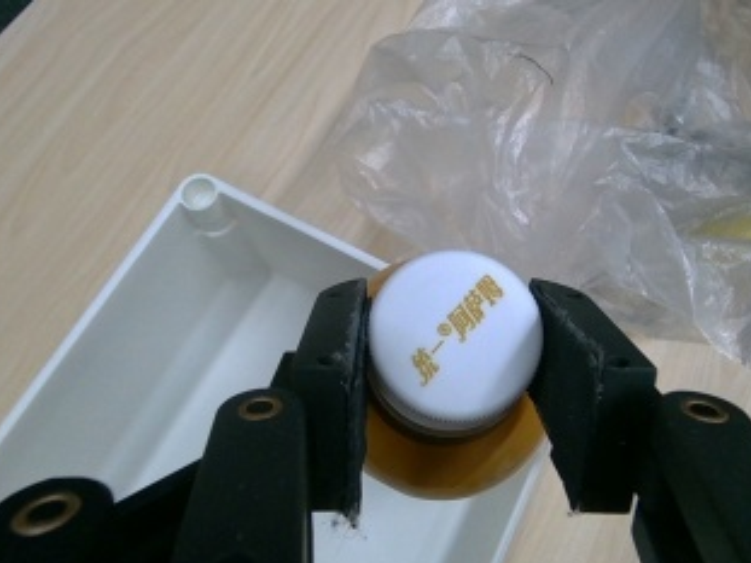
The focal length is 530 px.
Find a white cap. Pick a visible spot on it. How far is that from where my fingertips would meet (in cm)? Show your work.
Where the fingertips would meet: at (448, 325), depth: about 11.4 cm
White cap: at (455, 322), depth: about 9.2 cm
Forward = object depth - fingertip depth = 9.2 - 11.4 = -2.2 cm
Right of the fingertips: about -0.1 cm
Down from the fingertips: about -0.2 cm
Distance = sqrt(forward^2 + right^2 + down^2) = sqrt((-2.2)^2 + (-0.1)^2 + (-0.2)^2) = 2.2 cm
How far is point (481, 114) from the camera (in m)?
0.24
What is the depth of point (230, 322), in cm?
30.4
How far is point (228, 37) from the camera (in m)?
0.37
